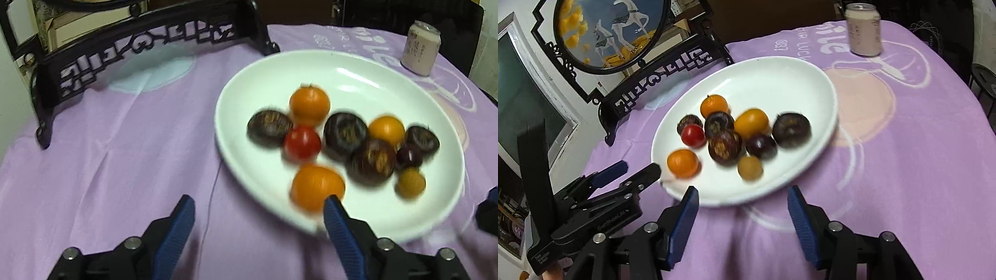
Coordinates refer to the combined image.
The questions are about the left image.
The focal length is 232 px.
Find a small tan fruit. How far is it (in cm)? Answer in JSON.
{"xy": [411, 182], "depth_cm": 15.4}
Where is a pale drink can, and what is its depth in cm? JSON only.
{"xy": [422, 50], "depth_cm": 30.3}
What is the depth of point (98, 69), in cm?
27.5
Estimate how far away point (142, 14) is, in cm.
26.0
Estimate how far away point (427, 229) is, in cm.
11.7
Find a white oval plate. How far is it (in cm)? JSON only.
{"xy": [363, 69], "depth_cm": 28.0}
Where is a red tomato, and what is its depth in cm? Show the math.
Location: (302, 143)
Edge pixels: (284, 141), (321, 146)
Size in pixels = √((321 - 284)² + (146 - 141)²) = 37 px
True size ≈ 3.0 cm
Distance = focal length × true size / size in pixels = 232 × 3.0 / 37 = 18.8 cm
